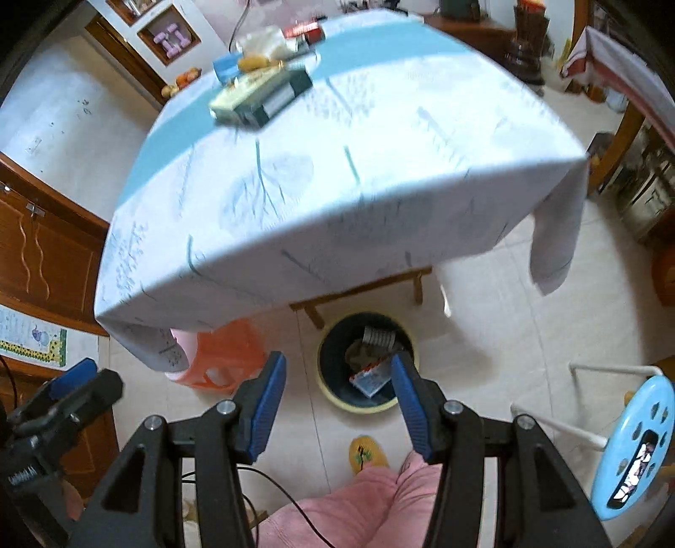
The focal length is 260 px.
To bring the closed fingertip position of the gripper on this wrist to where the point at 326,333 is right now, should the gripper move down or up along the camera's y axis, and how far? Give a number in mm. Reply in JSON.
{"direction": "down", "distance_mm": 64}

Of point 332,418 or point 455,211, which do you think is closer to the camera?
point 455,211

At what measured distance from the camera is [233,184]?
0.227 meters

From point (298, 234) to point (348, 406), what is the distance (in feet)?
1.500

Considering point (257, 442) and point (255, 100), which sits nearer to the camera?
point (257, 442)

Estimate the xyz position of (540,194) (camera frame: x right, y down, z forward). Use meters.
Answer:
(0.189, -0.090, 0.174)

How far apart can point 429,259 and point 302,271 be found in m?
0.142

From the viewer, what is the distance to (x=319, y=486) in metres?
0.706

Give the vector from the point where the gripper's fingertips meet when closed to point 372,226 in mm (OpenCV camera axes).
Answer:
(26, -88, 74)

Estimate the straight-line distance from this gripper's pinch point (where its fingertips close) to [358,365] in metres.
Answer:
0.621

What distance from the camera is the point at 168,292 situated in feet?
0.790

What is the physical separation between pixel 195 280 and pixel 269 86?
24.0 cm

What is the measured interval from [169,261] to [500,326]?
844mm

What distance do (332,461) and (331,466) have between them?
2.1 centimetres

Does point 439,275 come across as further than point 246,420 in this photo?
Yes

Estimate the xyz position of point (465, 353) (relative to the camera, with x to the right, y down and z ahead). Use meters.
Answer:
(0.389, 0.192, 0.709)

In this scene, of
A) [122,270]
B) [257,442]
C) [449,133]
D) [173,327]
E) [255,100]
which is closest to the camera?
[257,442]

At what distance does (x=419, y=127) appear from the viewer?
0.606 feet

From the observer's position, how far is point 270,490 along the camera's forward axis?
0.741m

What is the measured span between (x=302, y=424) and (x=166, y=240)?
755 mm

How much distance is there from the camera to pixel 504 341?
679 mm

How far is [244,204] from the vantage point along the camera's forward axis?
0.214 meters

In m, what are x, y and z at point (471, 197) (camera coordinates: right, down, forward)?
(0.107, -0.075, 0.179)

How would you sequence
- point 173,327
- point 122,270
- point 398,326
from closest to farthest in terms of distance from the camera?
1. point 122,270
2. point 173,327
3. point 398,326

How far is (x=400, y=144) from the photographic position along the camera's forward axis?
18.4 cm

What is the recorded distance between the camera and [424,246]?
0.245m

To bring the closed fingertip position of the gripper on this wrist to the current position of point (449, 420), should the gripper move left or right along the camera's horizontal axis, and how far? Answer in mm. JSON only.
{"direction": "right", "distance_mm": 34}
